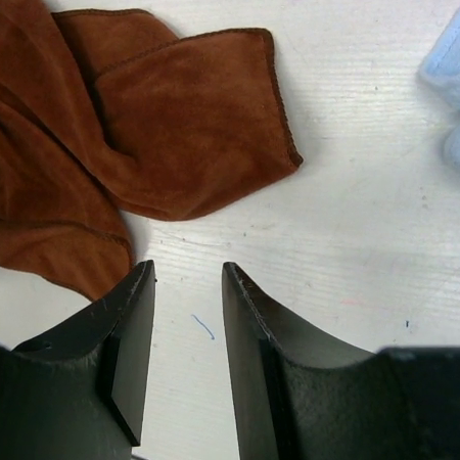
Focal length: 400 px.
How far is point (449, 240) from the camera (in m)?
0.226
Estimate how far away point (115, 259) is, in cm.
31.4
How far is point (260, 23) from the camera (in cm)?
24.8
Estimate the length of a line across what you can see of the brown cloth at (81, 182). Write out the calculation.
Physical size ≈ 21.7 cm
Edge pixels: (63, 285), (113, 12)
Apparent size = √((113 − 63)² + (285 − 12)²) = 278 px
